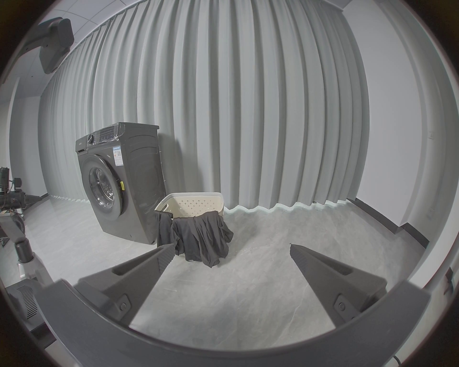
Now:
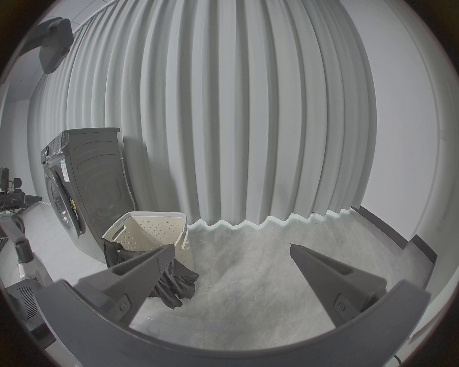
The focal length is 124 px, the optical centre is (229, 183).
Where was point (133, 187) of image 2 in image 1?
[165, 177]
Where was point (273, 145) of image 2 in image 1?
[281, 145]
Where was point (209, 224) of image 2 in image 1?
[229, 208]
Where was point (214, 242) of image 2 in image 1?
[235, 222]
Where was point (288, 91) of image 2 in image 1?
[294, 102]
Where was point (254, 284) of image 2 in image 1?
[270, 249]
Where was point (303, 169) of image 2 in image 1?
[305, 165]
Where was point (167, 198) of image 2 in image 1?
[194, 186]
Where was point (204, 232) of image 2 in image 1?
[225, 215]
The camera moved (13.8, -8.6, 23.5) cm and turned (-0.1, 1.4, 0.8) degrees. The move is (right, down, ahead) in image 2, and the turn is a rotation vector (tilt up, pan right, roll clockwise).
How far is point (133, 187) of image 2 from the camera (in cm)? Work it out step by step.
In image 1: (165, 177)
Lens distortion: too large to triangulate
Depth by eye ≈ 85.6 cm
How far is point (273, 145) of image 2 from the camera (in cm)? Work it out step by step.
In image 1: (281, 145)
Lens distortion: small
Corrected for the turn = (281, 145) rotated by (0.1, -1.4, -0.8) degrees = (277, 144)
Shift in x = 277 − 273 = 4 px, too small to triangulate
Depth by eye ≈ 83.2 cm
